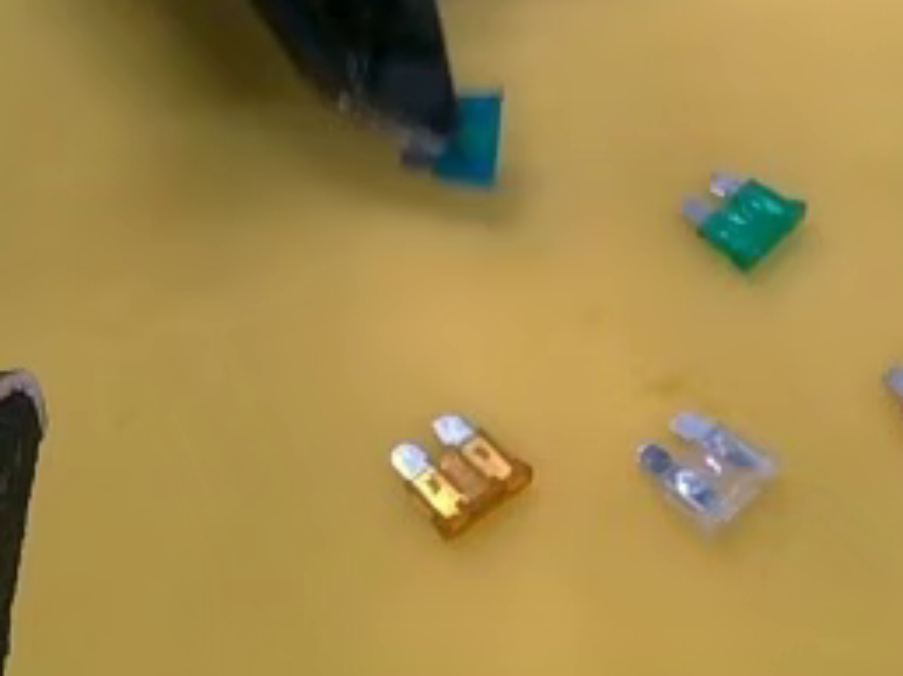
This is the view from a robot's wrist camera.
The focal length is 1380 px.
Operator: I need the width of the blue blade fuse @ (x=712, y=474). No need to be exact.
Robot: I'd put it at 2 centimetres.
Operator: How far is the blue blade fuse @ (x=712, y=474) from me, looking through this camera? No need to be exact.
Robot: Roughly 23 centimetres.
Operator: Distance between the green fuse @ (x=750, y=218) and the blue blade fuse @ (x=712, y=474) please
No need to be exact.
Robot: Close to 6 centimetres.
